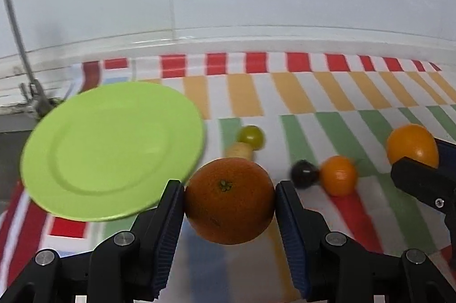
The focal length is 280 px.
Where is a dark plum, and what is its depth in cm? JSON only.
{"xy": [303, 174], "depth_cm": 24.4}
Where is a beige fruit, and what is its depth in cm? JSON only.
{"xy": [239, 149], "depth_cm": 27.0}
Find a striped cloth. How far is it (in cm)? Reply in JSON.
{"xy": [322, 91], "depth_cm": 39.5}
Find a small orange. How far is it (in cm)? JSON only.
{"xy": [339, 175], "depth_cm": 23.3}
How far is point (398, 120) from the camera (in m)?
0.343
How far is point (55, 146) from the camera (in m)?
0.282
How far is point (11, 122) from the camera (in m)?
0.353
